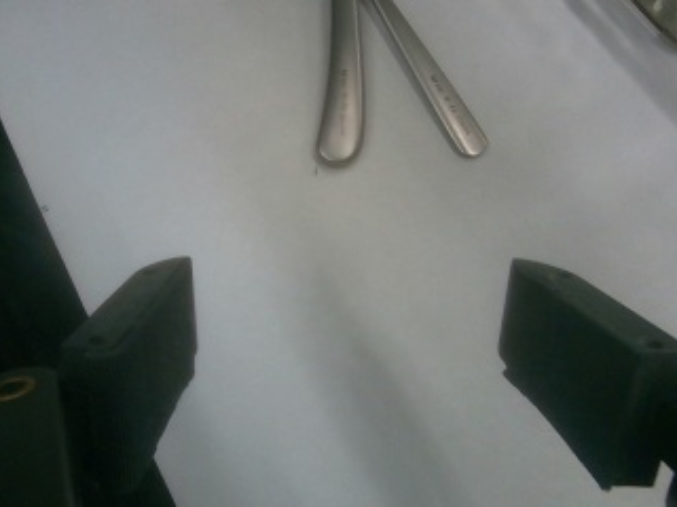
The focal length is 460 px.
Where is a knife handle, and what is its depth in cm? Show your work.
Location: (339, 142)
Edges: (328, 81), (362, 85)
Apparent size = sqrt((362 - 328)^2 + (85 - 81)^2) = 34 px
Actual size ≈ 1.4 cm
Depth = focal length * actual size / apparent size = 460 * 1.4 / 34 = 18.9 cm
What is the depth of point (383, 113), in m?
0.191
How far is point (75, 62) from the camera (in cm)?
19.8
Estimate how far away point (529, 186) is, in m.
0.182
